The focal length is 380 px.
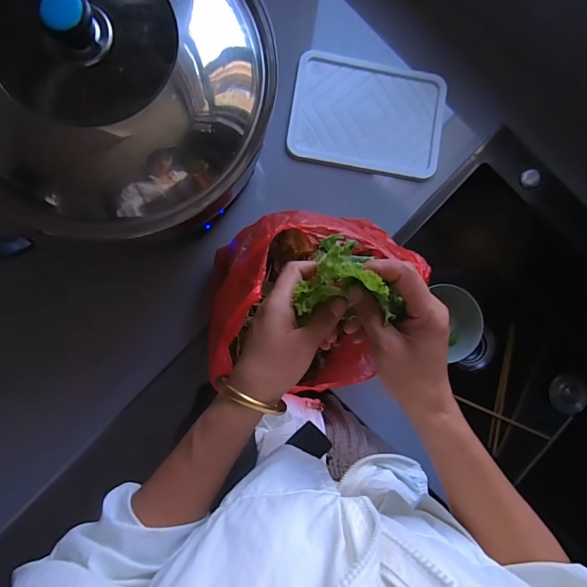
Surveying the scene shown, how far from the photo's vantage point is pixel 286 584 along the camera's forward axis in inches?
7.50

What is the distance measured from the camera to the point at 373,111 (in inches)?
24.53

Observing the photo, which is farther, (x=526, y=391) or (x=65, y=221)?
(x=526, y=391)

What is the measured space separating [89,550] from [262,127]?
382 millimetres

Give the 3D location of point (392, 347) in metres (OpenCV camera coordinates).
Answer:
(0.071, 0.038, 0.270)

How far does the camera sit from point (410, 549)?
0.202 meters

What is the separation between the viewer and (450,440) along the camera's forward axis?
278 millimetres

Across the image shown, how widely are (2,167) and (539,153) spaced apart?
86.6 cm

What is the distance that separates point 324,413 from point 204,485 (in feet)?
0.641

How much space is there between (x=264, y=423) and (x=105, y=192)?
30.8 cm

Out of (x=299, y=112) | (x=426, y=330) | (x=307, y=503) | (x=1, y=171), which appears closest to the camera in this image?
(x=307, y=503)

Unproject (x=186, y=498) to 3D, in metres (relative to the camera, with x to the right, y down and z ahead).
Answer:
(-0.079, 0.152, 0.281)

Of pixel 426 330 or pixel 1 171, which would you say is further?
pixel 1 171

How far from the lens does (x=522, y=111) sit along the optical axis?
730 millimetres

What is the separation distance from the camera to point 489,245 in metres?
0.849

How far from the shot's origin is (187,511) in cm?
28.1

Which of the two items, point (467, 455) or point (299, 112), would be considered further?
point (299, 112)

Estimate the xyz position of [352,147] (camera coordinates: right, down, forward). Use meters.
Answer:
(0.096, -0.238, 0.620)

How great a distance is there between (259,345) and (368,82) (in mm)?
533

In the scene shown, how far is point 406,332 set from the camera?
27.1 centimetres

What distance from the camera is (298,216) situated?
1.481 feet

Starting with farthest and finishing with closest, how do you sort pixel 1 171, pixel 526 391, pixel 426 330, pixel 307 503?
pixel 526 391, pixel 1 171, pixel 426 330, pixel 307 503

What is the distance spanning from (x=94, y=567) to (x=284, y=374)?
0.601ft
